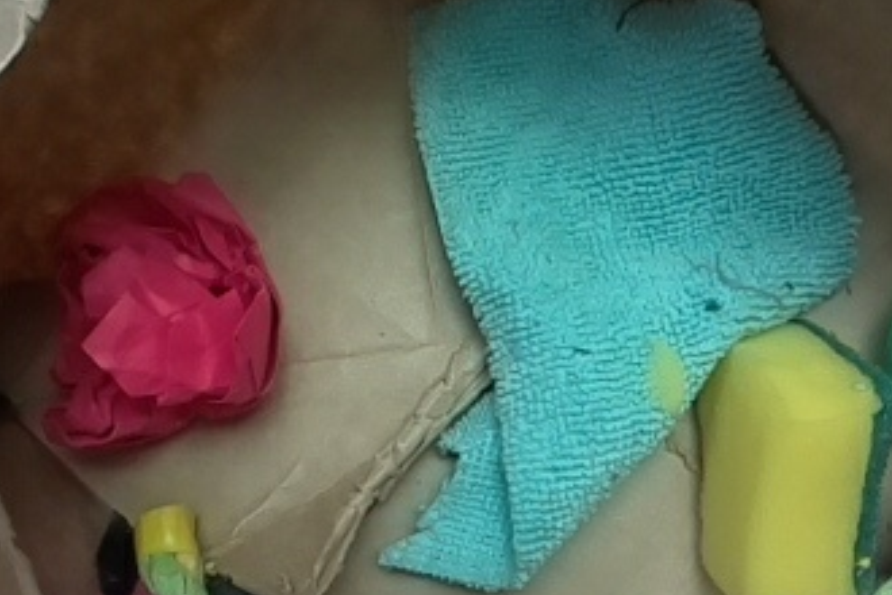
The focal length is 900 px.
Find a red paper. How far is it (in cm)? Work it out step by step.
Location: (163, 315)
Opposite edges: (60, 315), (277, 315)
Span in pixels = 277 - 60 = 217 px
True span ≈ 4.2 cm
Depth = focal length × true span / span in pixels = 900 × 4.2 / 217 = 17.4 cm
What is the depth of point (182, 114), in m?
0.207
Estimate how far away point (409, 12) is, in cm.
21.0
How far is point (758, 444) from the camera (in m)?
0.175
